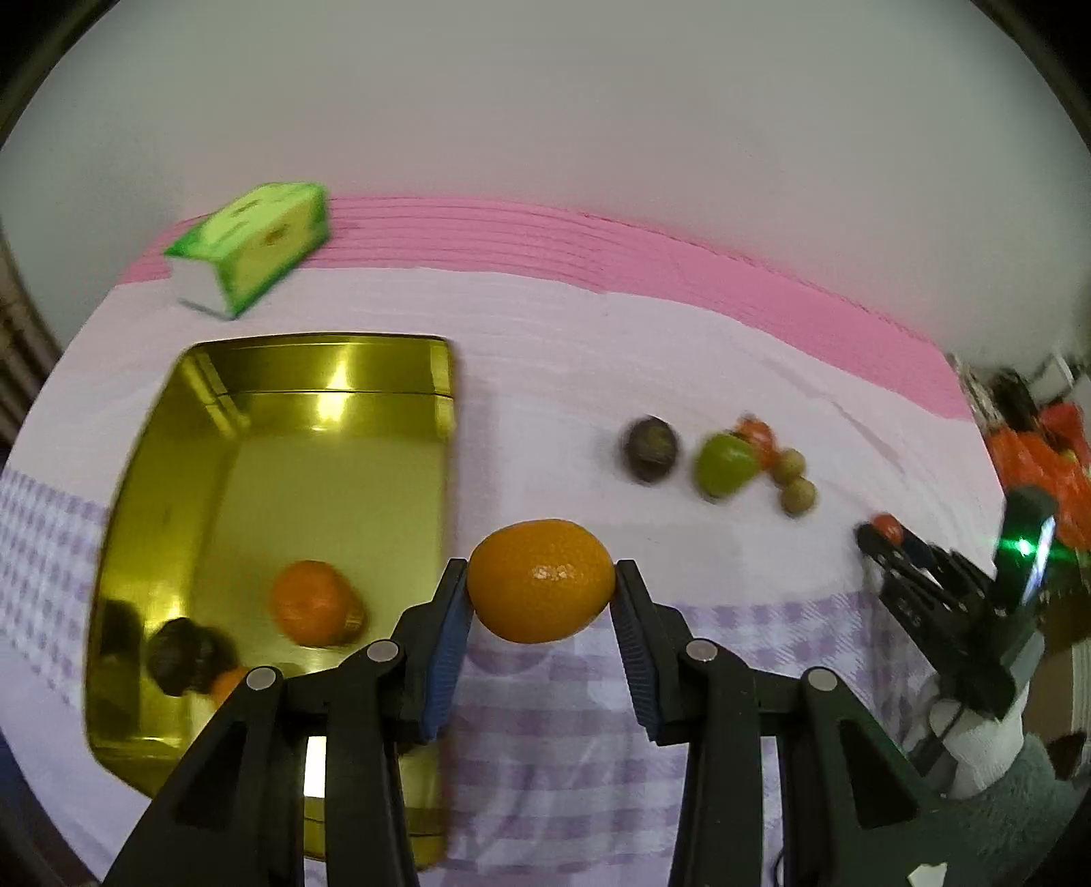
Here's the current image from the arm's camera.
Would a left-to-right scan of this photo reach the green tissue pack before the orange citrus fruit @ <541, 580>? -> Yes
If air were blown at the open gold toffee tin @ <273, 383> from the photo's middle outward, which way would the open gold toffee tin @ <273, 383> be pushed, left or right? -> Left
When shrinking the frame from the left edge only, which survives the crop longest, the green tissue pack or the orange citrus fruit @ <541, 580>? -> The orange citrus fruit
